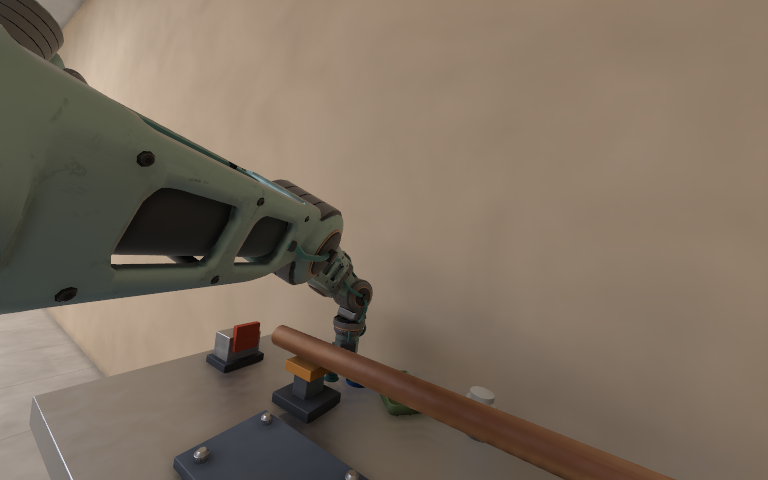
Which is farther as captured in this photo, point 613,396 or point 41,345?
point 41,345

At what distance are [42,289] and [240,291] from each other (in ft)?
3.920

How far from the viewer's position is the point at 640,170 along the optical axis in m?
0.521

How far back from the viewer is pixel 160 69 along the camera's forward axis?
175.8 centimetres

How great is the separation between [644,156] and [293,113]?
41.33 inches

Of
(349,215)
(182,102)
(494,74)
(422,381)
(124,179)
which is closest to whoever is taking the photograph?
(124,179)

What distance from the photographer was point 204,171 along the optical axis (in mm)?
120

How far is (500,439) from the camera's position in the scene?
13.55 inches

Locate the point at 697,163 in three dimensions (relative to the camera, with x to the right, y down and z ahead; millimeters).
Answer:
(552, -135, 483)

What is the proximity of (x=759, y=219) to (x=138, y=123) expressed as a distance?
772 millimetres

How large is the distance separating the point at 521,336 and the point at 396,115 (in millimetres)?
673

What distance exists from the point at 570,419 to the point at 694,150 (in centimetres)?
55.2

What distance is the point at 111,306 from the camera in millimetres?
1932

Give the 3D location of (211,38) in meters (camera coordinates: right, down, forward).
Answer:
(-0.902, -1.053, 1.434)

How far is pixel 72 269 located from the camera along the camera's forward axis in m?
0.092

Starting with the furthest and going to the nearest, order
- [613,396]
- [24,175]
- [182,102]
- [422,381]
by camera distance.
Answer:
[182,102] → [613,396] → [422,381] → [24,175]

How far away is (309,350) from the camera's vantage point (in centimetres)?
52.3

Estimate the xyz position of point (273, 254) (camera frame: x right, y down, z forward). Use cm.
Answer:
(-9.2, 1.2, 22.8)

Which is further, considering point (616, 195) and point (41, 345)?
point (41, 345)

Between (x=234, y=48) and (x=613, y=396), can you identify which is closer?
(x=613, y=396)

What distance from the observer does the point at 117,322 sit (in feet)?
6.079

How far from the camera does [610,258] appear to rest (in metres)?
0.536

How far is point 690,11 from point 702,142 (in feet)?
0.808
